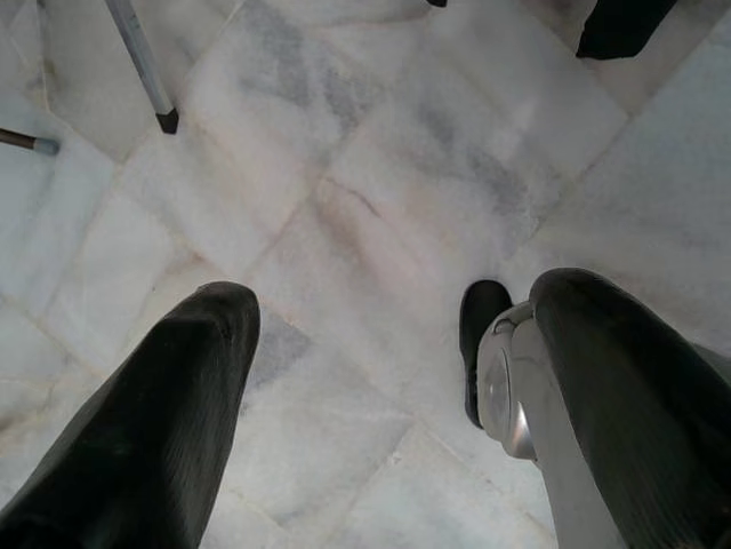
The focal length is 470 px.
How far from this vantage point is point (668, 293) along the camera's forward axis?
574mm

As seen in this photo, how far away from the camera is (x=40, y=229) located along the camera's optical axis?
722mm

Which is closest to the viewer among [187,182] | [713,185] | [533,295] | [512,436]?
[533,295]

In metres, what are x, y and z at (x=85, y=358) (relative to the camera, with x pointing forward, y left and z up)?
(0.708, 0.448, -0.126)

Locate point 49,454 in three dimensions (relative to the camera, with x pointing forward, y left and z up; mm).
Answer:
(57, 41, -22)

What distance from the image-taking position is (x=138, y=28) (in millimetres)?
579

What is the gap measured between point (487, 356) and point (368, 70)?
1.525 ft

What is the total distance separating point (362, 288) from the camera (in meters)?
0.636

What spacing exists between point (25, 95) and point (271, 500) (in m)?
0.742

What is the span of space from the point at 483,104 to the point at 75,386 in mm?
739

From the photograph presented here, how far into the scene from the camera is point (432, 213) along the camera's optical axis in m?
0.621

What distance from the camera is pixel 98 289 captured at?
0.703m

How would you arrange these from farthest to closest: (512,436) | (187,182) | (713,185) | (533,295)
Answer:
(187,182) → (713,185) → (512,436) → (533,295)

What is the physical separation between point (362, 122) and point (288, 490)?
52.7cm

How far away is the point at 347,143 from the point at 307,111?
0.250ft

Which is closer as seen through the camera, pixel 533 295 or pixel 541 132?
pixel 533 295

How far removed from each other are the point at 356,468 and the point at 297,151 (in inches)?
17.73

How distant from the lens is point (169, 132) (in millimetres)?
680

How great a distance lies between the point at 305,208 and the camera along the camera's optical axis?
650mm

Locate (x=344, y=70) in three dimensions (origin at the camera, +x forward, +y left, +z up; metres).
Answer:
(0.643, 0.041, 0.291)

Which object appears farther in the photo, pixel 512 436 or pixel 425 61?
pixel 425 61

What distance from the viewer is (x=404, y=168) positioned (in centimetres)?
62.8
